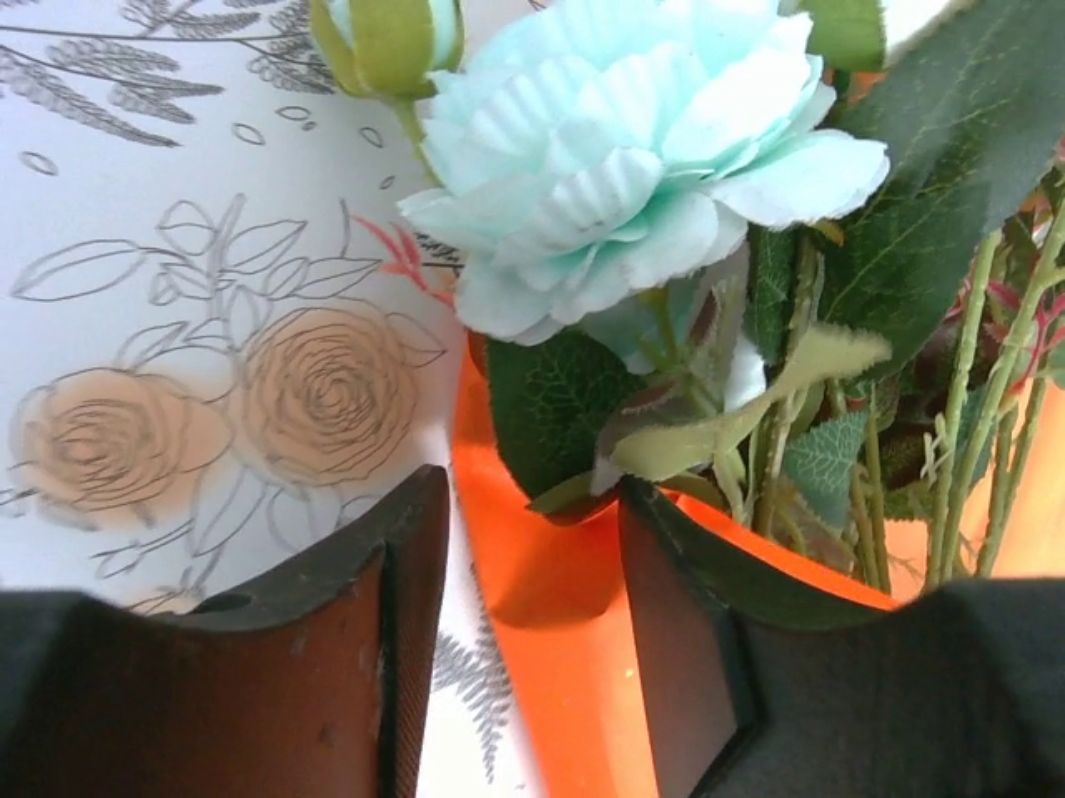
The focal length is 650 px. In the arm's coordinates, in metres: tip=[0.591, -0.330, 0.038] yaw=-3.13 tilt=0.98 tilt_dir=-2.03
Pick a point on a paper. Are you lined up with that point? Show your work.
Paper: at (230, 336)
Going straight down, the gripper lands at: (531, 482)
Gap right in the image ≈ -0.061 m
Gap up in the image ≈ 0.032 m
Image right, in the arm's axes = (cos(yaw), sin(yaw)) = (cos(-3.13), sin(-3.13)) = (-1.000, -0.012)
Image up, in the arm's axes = (-sin(yaw), cos(yaw)) = (0.012, -1.000)
Move = gap right × image right + gap up × image up = -0.061 × (-1.000, -0.012) + 0.032 × (0.012, -1.000) = (0.061, -0.031) m
Goal = tip + move = (0.591, -0.330) + (0.061, -0.031) = (0.652, -0.361) m
Distance to move = √(0.061² + (-0.031)²) = 0.068 m
Lined up (within 0.02 m)? 0.068 ≥ 0.02, so no
